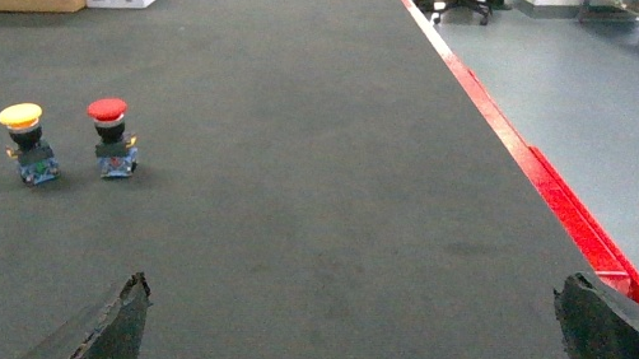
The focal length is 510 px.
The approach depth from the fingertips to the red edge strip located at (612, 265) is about 10.5 in.
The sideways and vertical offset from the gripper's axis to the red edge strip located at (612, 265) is 10.0 in to the right and 8.6 in down.
